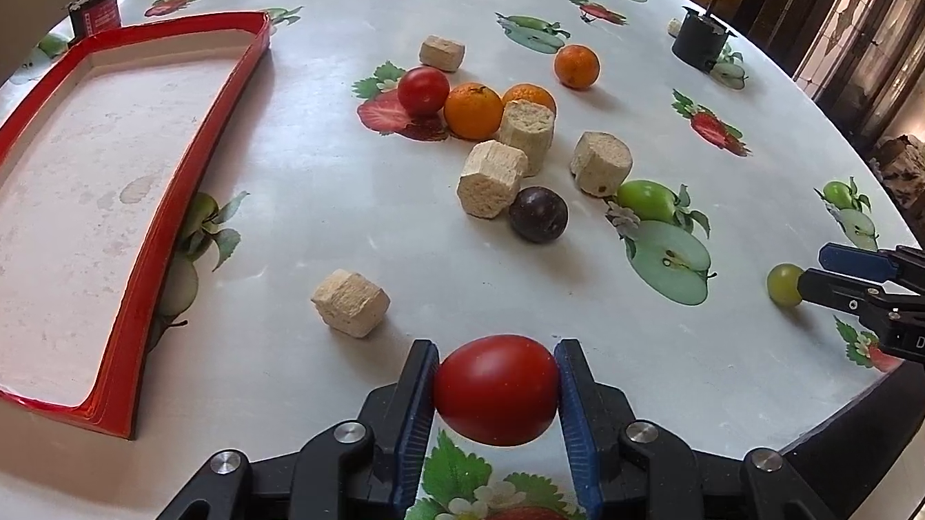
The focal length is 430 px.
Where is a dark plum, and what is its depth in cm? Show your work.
Location: (538, 214)
Edges: (513, 200), (564, 231)
Apparent size = √((564 - 513)² + (231 - 200)²) = 60 px
Actual size ≈ 2.7 cm
Depth = focal length × actual size / apparent size = 430 × 2.7 / 60 = 19.4 cm
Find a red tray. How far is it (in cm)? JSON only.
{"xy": [171, 197], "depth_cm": 14.3}
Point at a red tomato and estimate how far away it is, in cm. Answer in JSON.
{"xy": [497, 388], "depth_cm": 9.9}
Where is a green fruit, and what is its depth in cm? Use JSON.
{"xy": [783, 283], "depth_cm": 20.7}
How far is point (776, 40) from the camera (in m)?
1.727
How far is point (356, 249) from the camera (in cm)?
18.0
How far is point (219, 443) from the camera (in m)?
0.114
